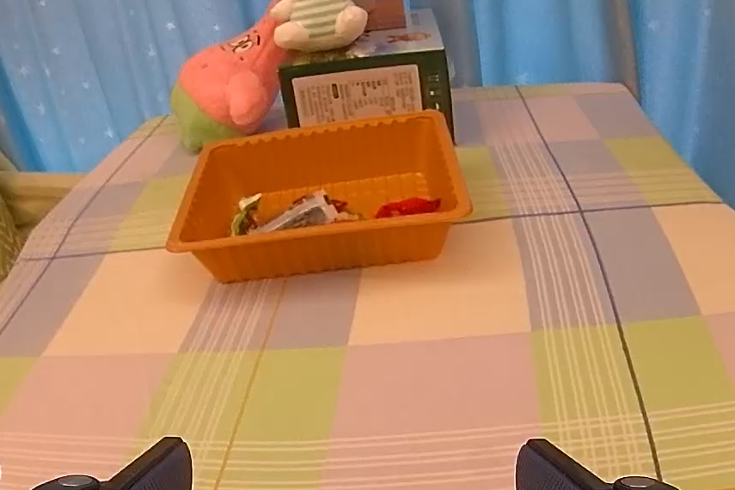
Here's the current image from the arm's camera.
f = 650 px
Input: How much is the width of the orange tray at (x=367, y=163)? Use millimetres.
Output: Roughly 271 millimetres.
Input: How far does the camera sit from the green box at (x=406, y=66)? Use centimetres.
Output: 72.4 centimetres from the camera.
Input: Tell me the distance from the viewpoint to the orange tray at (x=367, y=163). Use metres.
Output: 0.709 metres or so.
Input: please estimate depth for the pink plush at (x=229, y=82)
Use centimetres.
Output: It's about 81.3 centimetres away.
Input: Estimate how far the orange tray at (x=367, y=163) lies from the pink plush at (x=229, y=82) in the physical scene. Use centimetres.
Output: Roughly 24.9 centimetres.
